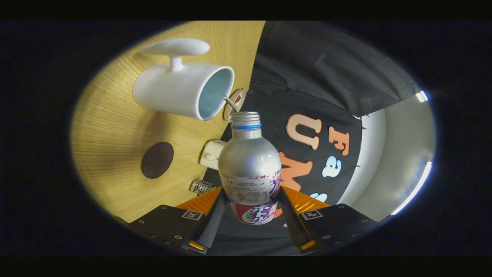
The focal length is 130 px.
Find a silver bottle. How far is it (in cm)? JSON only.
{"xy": [250, 164], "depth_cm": 9.9}
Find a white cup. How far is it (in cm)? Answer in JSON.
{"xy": [177, 87], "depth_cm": 8.0}
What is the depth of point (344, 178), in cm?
84.6
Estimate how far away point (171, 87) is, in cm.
8.0
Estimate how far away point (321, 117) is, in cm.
86.1
